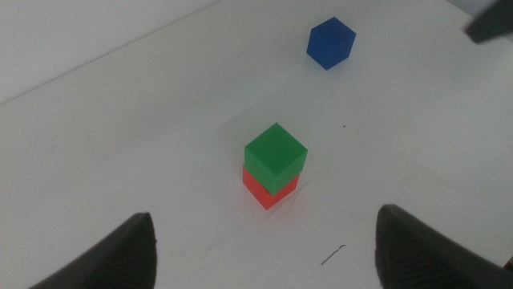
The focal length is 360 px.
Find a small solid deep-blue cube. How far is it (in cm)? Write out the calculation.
Location: (332, 36)
Opposite edges: (314, 28), (347, 57)
Span in the image = sqrt((347 - 314)^2 + (57 - 28)^2) = 44 px
True span: about 7.4 cm
Depth = focal length * true span / span in the image = 360 * 7.4 / 44 = 60.5 cm
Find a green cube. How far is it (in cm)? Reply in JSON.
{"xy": [275, 152], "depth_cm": 38.6}
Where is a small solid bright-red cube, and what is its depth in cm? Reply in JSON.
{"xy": [268, 200], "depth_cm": 44.3}
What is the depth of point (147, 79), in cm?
59.9
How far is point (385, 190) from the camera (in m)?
0.488
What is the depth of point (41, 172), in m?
0.507
